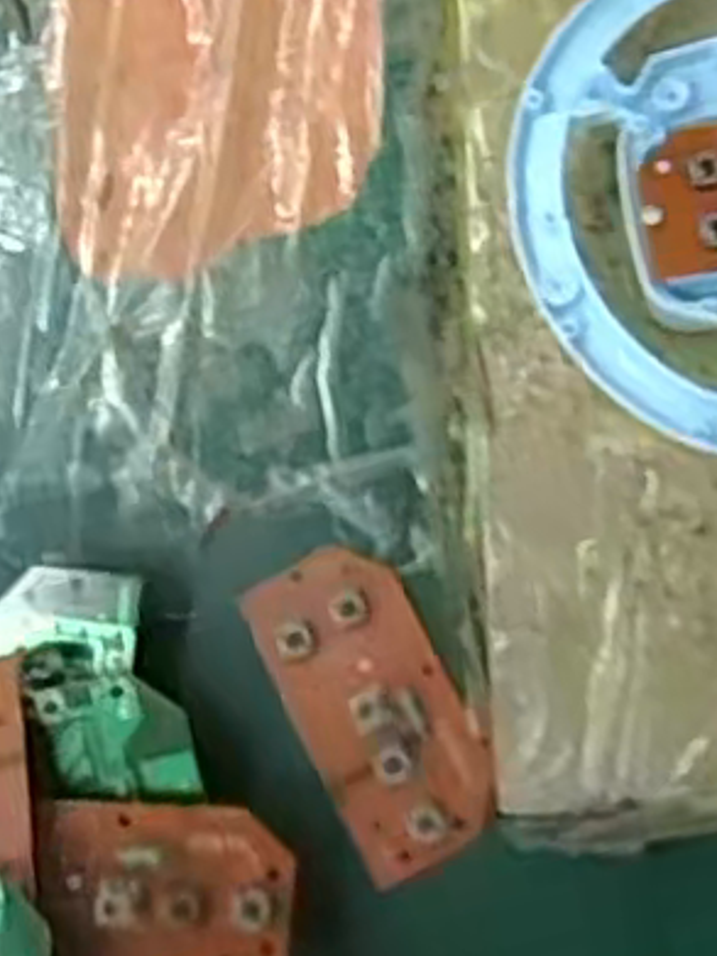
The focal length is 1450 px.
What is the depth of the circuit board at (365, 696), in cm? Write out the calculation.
Opposite edges: (302, 557), (456, 855)
True span ≈ 6.4 cm
Span in the image = √((456 - 302)² + (855 - 557)²) = 335 px
Depth = focal length × true span / span in the image = 1450 × 6.4 / 335 = 27.7 cm
